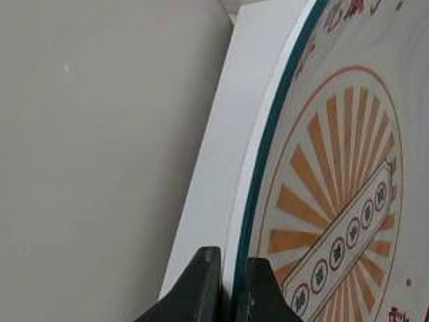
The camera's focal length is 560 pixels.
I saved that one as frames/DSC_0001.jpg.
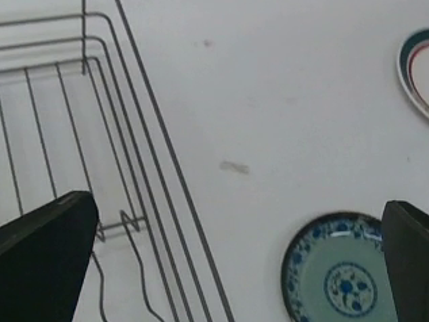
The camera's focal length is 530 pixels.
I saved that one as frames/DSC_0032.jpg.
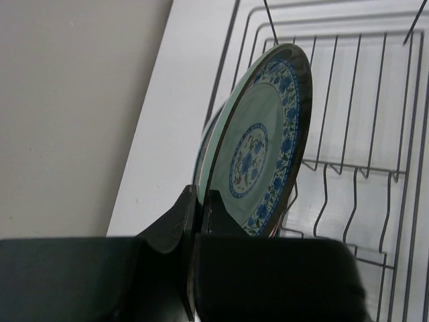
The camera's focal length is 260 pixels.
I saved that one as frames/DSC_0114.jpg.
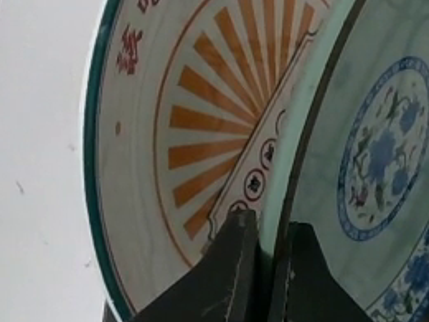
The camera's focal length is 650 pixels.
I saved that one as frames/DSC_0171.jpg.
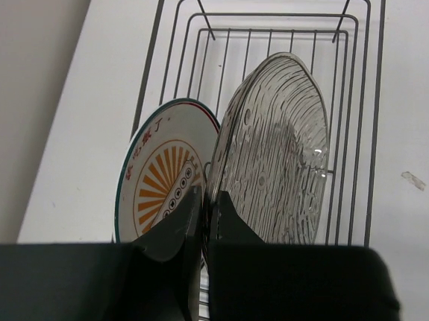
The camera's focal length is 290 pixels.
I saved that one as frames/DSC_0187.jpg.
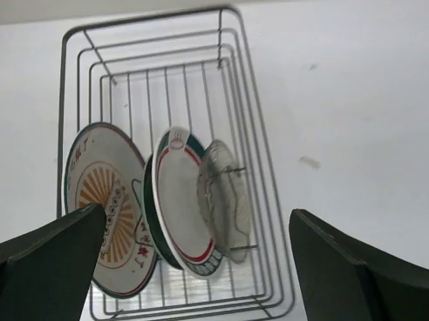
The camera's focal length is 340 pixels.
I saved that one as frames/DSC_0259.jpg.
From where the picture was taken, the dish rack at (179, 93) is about 0.557 m away.
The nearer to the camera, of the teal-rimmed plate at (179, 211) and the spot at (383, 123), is the teal-rimmed plate at (179, 211).
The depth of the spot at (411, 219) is 0.467 m.
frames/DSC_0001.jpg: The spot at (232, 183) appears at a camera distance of 0.539 m.
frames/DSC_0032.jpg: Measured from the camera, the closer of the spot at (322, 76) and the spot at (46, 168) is the spot at (46, 168).
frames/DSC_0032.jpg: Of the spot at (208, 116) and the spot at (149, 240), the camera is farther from the spot at (208, 116).
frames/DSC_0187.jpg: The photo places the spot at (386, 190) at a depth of 0.357 m.
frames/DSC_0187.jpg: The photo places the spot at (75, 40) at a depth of 0.510 m.
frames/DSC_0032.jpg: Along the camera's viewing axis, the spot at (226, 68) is 0.613 m out.
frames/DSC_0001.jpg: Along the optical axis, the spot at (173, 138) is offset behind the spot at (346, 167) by 0.400 m.
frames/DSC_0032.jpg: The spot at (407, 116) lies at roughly 0.621 m from the camera.
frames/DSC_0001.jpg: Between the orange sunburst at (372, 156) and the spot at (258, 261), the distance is 0.092 m.
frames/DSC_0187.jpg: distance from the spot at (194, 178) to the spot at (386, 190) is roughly 0.238 m
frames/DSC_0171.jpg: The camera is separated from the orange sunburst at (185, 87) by 0.199 m.
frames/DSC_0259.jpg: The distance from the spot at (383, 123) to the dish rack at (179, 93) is 0.318 m.
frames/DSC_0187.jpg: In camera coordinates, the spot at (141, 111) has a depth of 0.454 m.
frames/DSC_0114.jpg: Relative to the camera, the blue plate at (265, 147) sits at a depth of 0.197 m.
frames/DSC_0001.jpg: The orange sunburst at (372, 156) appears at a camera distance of 0.207 m.
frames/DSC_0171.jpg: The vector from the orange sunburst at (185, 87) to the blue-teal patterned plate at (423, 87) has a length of 0.070 m.
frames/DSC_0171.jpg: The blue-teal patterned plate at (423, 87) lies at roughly 0.178 m from the camera.
